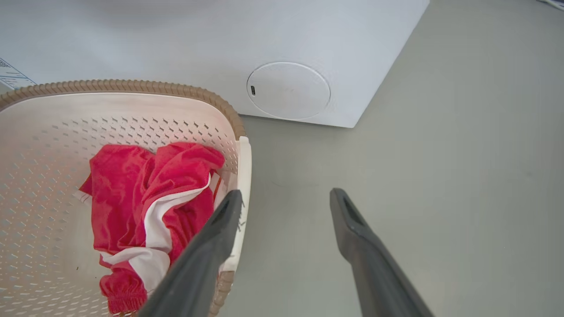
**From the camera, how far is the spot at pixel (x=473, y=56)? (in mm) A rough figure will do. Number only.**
403

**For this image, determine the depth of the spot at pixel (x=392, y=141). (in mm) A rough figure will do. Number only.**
348

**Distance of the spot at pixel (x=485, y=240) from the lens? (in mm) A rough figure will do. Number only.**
298

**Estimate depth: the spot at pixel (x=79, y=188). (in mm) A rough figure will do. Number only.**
302

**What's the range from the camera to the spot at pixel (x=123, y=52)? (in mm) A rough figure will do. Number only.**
246

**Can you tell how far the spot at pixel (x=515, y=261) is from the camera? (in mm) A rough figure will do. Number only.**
288

